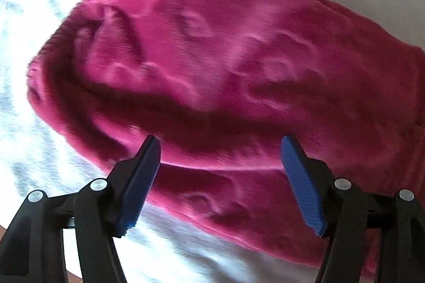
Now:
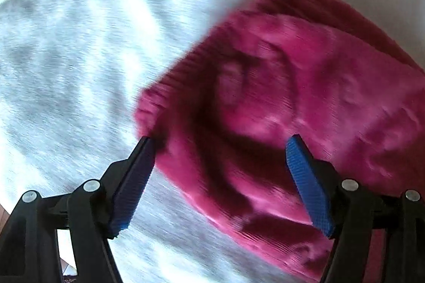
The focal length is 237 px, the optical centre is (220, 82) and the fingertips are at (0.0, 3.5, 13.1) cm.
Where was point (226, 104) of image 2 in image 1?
[78, 59]
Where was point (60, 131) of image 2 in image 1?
[4, 122]
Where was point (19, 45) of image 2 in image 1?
out of view
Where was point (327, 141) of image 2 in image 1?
[182, 77]
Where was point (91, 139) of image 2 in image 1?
[23, 123]
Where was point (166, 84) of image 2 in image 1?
[40, 53]
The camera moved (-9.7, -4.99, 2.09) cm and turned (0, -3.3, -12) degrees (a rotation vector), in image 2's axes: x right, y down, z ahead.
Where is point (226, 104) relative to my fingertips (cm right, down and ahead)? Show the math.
Match in image 1: (78, 59)
Lens distortion: too large to triangulate
Depth by eye ≈ 15.8 cm
Right of the camera = (x − centre x) × depth ÷ focal length = (226 − 220) × 15.8 ÷ 237 = 0.4 cm
Down from the camera = (y − centre y) × depth ÷ focal length = (104 − 82) × 15.8 ÷ 237 = 1.5 cm
From the fingertips = (right, down, depth) − fingertips = (0.4, 1.5, 15.8) − (0.0, 3.5, 13.1) = (0.4, -2.0, 2.7) cm
If I closed now, would that point be between the fingertips? no
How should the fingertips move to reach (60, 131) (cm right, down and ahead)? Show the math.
Match in image 1: (4, 122)
Lens distortion: too large to triangulate
Depth by eye ≈ 17.4 cm
Right of the camera ≈ -14.3 cm
Down from the camera ≈ 4.4 cm
From the fingertips = (right, down, depth) − fingertips = (-14.3, 4.4, 17.4) − (0.0, 3.5, 13.1) = (-14.3, 0.9, 4.3) cm
If I closed now, would that point be between the fingertips? no
